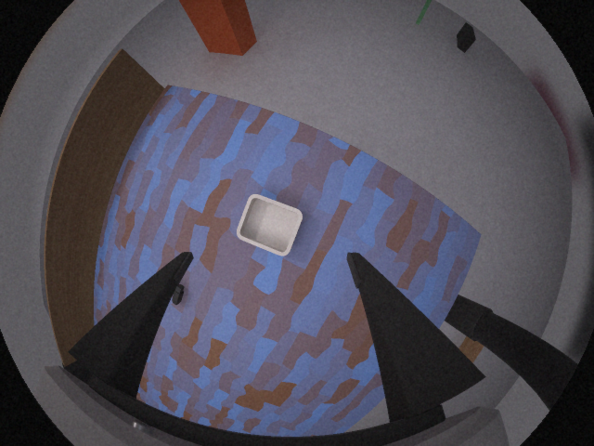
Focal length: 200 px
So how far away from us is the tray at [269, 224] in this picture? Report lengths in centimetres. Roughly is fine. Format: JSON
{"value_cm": 32}
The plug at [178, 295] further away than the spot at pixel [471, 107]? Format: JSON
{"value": false}
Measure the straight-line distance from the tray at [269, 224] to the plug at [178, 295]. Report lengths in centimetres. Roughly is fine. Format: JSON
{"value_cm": 23}
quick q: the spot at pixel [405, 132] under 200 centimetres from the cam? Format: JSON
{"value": true}
